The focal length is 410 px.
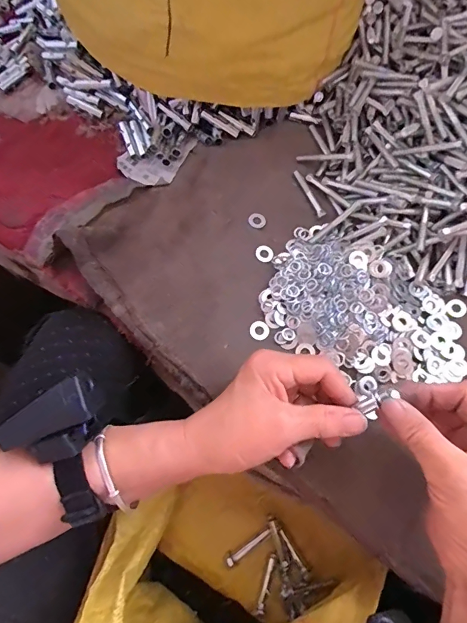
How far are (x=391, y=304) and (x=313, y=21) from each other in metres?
0.260

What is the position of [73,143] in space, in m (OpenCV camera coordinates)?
(-0.174, -0.183, 0.442)

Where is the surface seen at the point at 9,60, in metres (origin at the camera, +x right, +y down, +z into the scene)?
(-0.258, -0.289, 0.468)

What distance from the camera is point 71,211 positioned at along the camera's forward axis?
39.4 centimetres

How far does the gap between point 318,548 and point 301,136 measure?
44.4cm

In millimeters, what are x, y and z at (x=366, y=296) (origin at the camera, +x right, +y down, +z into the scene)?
(115, -13, 353)

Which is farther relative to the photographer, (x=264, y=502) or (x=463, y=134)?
(x=264, y=502)

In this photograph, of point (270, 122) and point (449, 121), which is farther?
point (270, 122)

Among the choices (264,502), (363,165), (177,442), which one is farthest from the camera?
(264,502)

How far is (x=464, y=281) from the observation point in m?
0.369

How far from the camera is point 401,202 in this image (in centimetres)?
36.7

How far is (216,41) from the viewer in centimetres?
36.8

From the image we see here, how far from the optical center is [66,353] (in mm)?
340

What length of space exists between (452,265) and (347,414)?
0.628 ft

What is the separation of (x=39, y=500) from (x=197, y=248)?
239 mm

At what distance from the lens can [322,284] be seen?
0.354 metres

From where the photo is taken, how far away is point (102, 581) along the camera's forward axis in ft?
1.158

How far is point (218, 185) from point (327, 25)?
17.0 centimetres

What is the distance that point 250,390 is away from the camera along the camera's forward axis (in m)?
0.273

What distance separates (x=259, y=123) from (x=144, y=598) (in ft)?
1.671

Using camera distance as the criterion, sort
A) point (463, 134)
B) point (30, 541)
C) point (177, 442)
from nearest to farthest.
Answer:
point (177, 442)
point (30, 541)
point (463, 134)

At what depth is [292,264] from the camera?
0.368 metres
